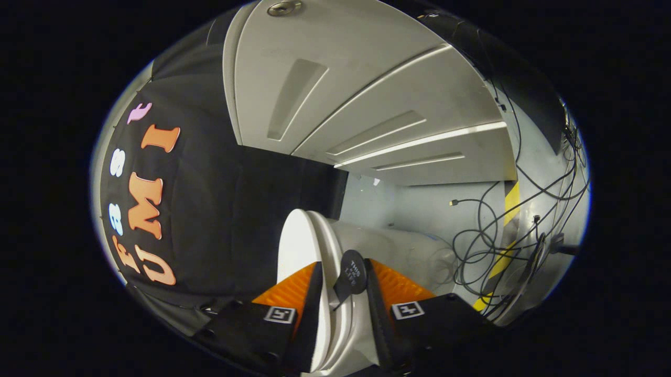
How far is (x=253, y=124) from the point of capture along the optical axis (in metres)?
0.22

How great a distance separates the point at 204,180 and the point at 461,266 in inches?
43.43

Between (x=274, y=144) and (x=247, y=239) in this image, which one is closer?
(x=274, y=144)

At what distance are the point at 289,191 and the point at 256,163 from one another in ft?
0.89

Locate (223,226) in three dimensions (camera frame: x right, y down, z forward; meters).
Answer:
(-0.653, 0.201, 0.781)

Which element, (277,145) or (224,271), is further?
(224,271)

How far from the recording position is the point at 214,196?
2.402 ft

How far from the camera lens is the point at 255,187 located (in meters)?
0.86

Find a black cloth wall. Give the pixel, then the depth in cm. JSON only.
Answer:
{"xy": [209, 209], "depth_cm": 72.3}

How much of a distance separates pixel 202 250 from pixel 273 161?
0.74m

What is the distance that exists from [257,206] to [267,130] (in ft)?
2.48

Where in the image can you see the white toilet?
[403, 251]

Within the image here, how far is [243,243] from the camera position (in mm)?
861

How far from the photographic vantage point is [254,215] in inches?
34.73

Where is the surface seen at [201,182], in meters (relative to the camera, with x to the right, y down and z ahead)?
(-0.730, -0.078, 0.676)

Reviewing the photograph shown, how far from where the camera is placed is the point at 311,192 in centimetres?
104.9

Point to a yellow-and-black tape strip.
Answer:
(511, 201)

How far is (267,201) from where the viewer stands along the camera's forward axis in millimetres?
909

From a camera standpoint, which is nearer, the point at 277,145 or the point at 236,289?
the point at 277,145

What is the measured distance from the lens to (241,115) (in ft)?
0.61
